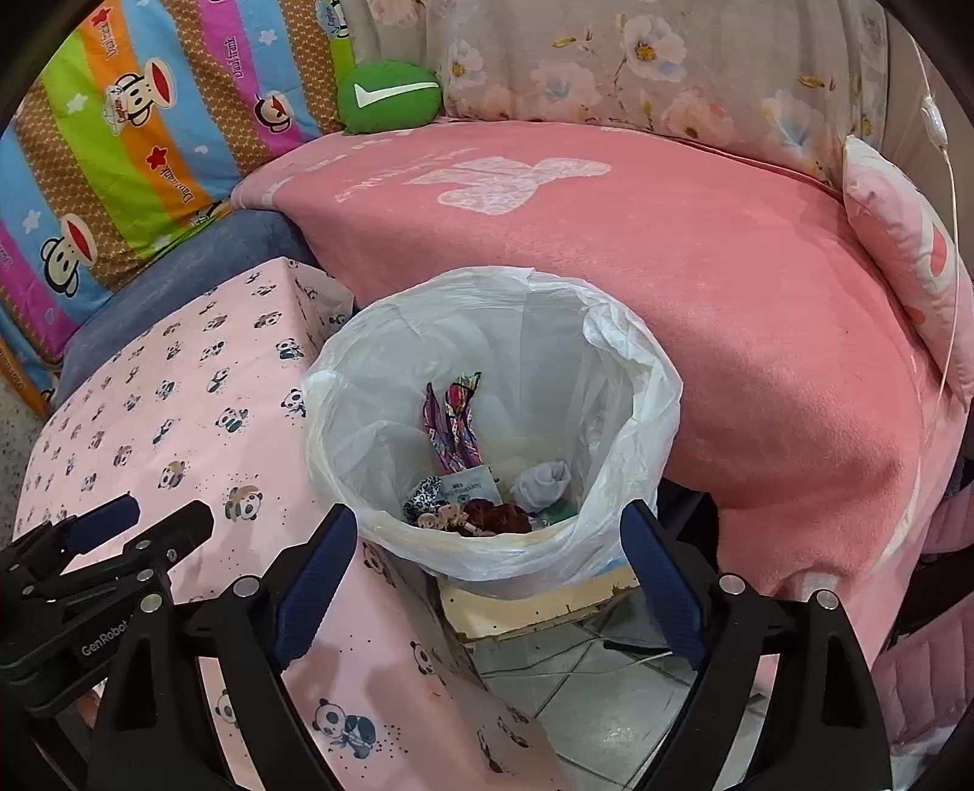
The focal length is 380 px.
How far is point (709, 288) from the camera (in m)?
0.263
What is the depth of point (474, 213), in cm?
36.6
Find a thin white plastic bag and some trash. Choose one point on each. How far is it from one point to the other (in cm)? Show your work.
Thin white plastic bag: at (579, 386), depth ~ 33.5 cm
Trash: at (546, 482), depth ~ 37.7 cm
Offset across the image ~ 9.8 cm
Depth offset = 37.7 - 33.5 = 4.2 cm
Total distance = sqrt(offset across the image**2 + depth offset**2) = sqrt(9.8**2 + 4.2**2) = 10.7 cm
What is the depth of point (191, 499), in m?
0.215
